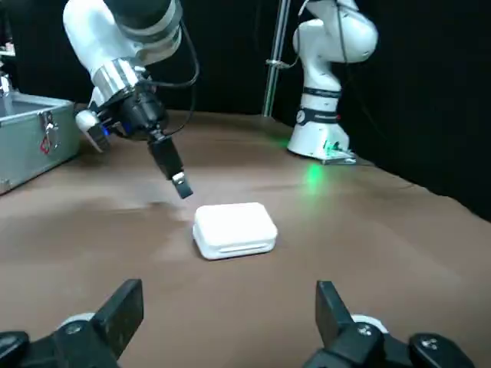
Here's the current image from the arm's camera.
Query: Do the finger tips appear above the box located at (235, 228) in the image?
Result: No
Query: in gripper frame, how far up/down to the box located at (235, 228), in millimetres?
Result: Down: 37 mm
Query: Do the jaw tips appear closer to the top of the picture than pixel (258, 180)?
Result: No
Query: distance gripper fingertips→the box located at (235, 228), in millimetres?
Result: Roughly 253 mm
